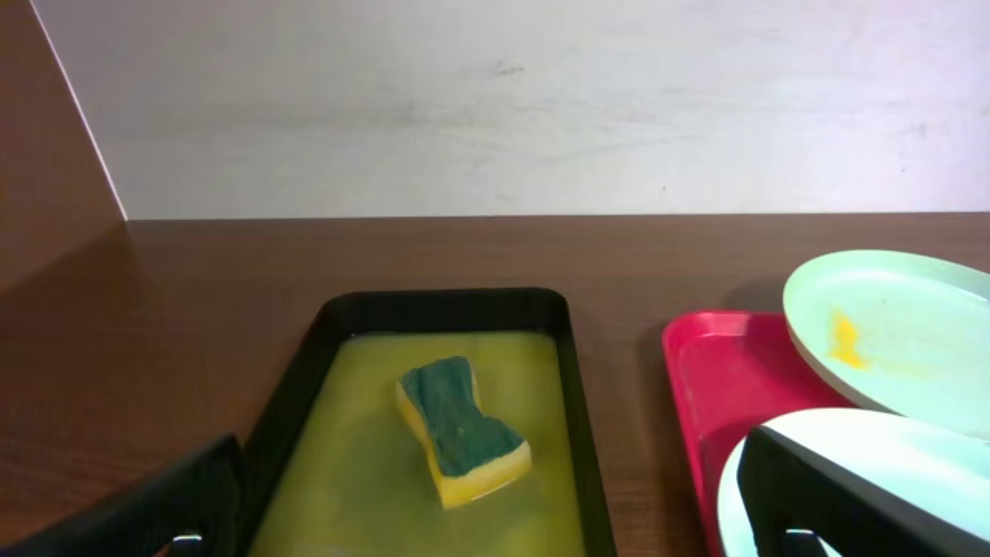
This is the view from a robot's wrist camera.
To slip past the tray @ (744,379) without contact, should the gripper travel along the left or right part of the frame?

Left.

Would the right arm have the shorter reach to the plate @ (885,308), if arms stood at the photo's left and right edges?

Yes.

